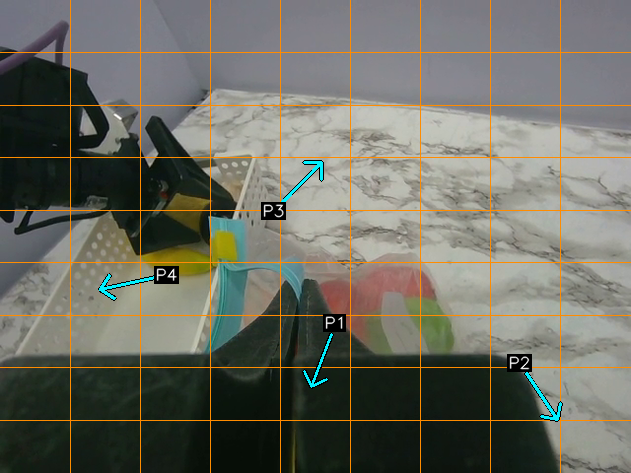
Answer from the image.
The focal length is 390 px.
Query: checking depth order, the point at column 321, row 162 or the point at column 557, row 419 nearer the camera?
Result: The point at column 557, row 419
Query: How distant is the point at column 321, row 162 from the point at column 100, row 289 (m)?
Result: About 0.342 m
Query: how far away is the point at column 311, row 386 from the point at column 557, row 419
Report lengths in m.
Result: About 0.363 m
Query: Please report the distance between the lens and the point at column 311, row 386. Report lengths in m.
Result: About 0.035 m
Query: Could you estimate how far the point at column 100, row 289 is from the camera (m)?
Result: About 0.473 m
